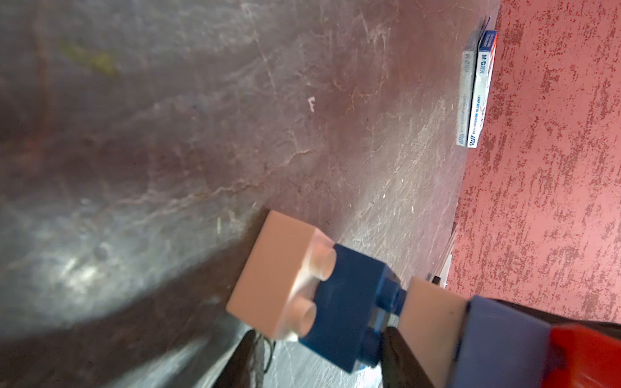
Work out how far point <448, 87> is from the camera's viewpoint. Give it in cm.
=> 30.3 cm.
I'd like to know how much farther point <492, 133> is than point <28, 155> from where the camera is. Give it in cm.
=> 58.2 cm.
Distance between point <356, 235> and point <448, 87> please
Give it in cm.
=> 21.1 cm.
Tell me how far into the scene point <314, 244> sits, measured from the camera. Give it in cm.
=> 9.4 cm.
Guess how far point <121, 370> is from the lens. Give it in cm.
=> 7.2 cm.
